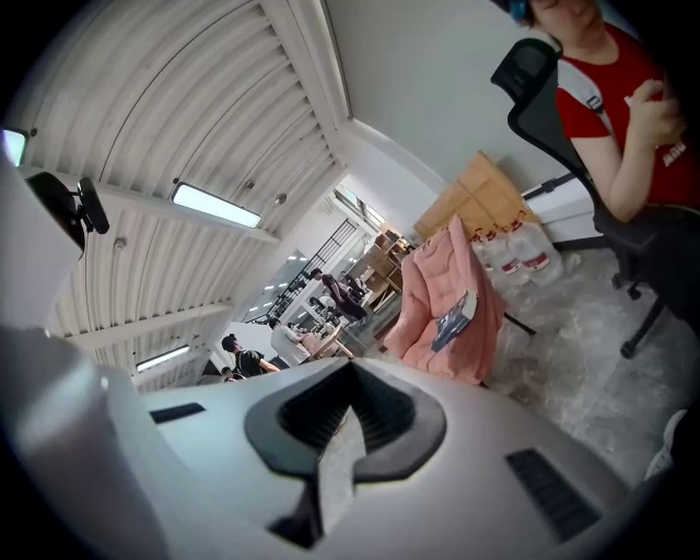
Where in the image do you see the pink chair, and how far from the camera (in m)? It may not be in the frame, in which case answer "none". <443, 301>, 0.916 m
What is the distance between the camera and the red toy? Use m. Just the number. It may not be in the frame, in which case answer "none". none
